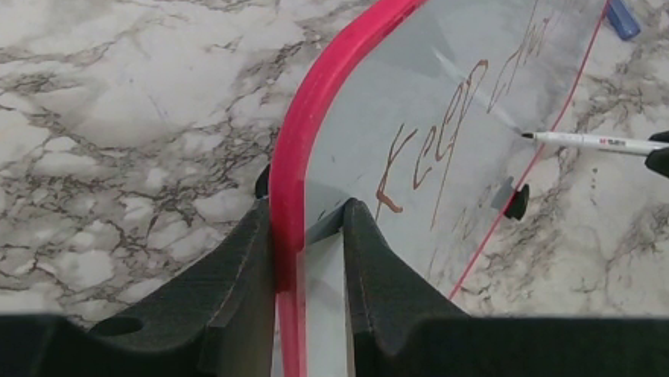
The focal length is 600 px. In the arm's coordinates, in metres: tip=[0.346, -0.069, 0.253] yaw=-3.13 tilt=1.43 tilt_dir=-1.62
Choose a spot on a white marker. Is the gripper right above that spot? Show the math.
White marker: at (622, 146)
Where the gripper would land: (311, 215)
Gap right in the picture ≈ 0.231 m
Gap up in the picture ≈ 0.121 m
Picture right, in the arm's axes = (cos(yaw), sin(yaw)) = (cos(-3.13), sin(-3.13)) = (-1.000, -0.012)
Picture up, in the arm's axes = (-sin(yaw), cos(yaw)) = (0.012, -1.000)
Move = gap right × picture right + gap up × picture up = 0.231 × (-1.000, -0.012) + 0.121 × (0.012, -1.000) = (-0.230, -0.124) m
Goal = tip + move = (0.346, -0.069) + (-0.230, -0.124) = (0.116, -0.193) m
Distance to move = √((-0.230)² + (-0.124)²) = 0.261 m
Lined up (within 0.02 m)? 0.261 ≥ 0.02, so no
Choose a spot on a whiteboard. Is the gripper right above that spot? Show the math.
Whiteboard: at (466, 57)
Where the gripper would land: (311, 215)
Gap right in the picture ≈ 0.045 m
Gap up in the picture ≈ 0.055 m
Picture right, in the arm's axes = (cos(yaw), sin(yaw)) = (cos(-3.13), sin(-3.13)) = (-1.000, -0.012)
Picture up, in the arm's axes = (-sin(yaw), cos(yaw)) = (0.012, -1.000)
Move = gap right × picture right + gap up × picture up = 0.045 × (-1.000, -0.012) + 0.055 × (0.012, -1.000) = (-0.044, -0.056) m
Goal = tip + move = (0.346, -0.069) + (-0.044, -0.056) = (0.302, -0.125) m
Distance to move = √((-0.044)² + (-0.056)²) = 0.071 m
Lined up (within 0.02 m)? 0.071 ≥ 0.02, so no
